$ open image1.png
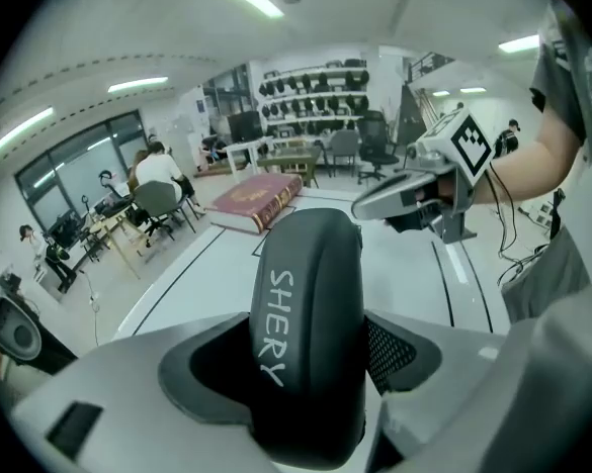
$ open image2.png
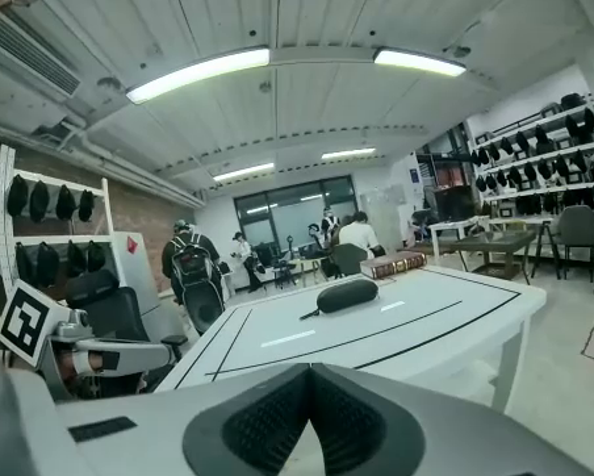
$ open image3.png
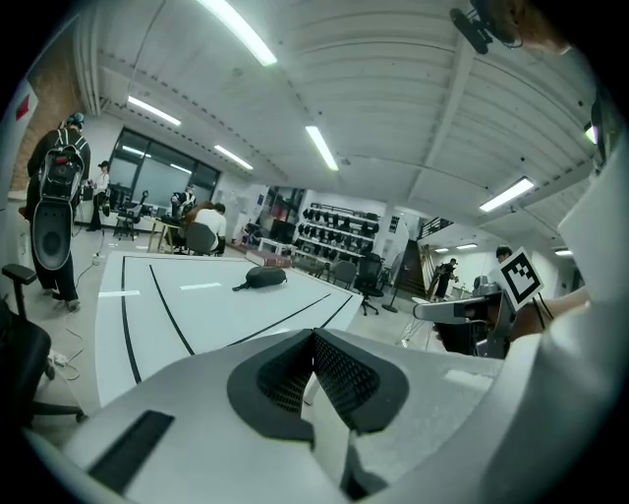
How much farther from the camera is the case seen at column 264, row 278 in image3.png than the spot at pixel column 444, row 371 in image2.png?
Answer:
0.238 m
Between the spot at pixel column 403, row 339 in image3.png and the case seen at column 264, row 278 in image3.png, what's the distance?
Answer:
~2.412 m
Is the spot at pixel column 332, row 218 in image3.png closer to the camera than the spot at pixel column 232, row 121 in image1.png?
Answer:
Nope
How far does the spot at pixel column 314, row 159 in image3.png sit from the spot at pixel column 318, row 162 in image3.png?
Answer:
~0.146 m
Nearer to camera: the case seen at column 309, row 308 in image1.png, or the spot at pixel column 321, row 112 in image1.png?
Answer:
The case seen at column 309, row 308 in image1.png
